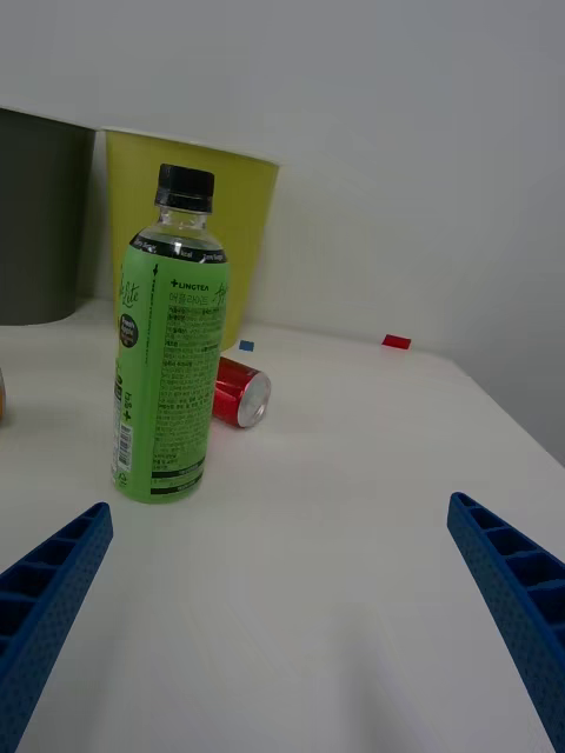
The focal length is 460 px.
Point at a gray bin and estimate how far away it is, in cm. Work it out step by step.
Position in the image: (40, 218)
Edges: (47, 119), (47, 321)
Span in pixels = 321 - 119 = 202 px
True span ≈ 22.5 cm
Distance = focal length · true span / span in pixels = 460 · 22.5 / 202 = 51.2 cm
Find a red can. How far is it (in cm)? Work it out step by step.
Position in the image: (243, 391)
Edges: (232, 425), (247, 366)
Span in pixels = √((247 - 232)² + (425 - 366)²) = 61 px
True span ≈ 5.4 cm
Distance = focal length · true span / span in pixels = 460 · 5.4 / 61 = 40.7 cm
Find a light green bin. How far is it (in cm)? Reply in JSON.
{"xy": [243, 222], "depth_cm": 51.1}
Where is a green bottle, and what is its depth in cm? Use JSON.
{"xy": [171, 354], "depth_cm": 26.0}
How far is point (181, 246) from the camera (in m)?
0.244
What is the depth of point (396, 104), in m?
0.594
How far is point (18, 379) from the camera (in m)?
0.424
